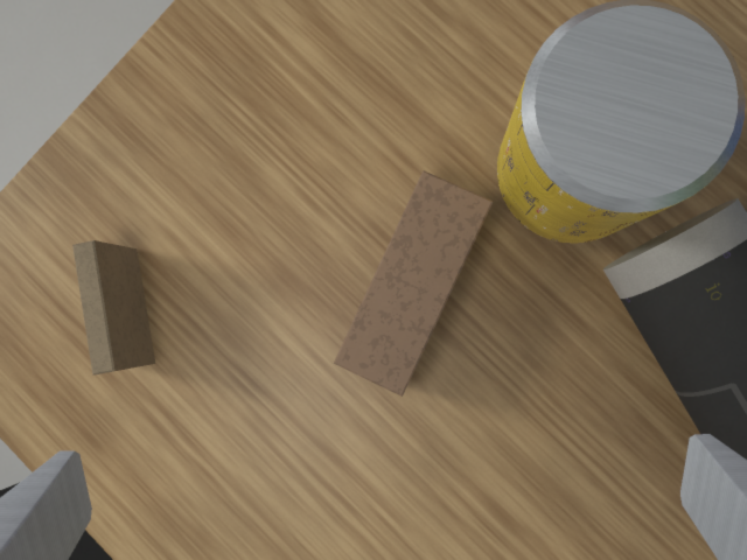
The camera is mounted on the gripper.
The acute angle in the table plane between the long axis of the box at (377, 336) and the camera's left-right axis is 65°.
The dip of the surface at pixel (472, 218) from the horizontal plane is 0°.
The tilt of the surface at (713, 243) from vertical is 84°.
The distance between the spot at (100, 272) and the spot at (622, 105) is 0.23 m.
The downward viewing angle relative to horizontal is 84°.
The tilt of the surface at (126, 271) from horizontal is 90°.
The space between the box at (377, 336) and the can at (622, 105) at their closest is 0.01 m.
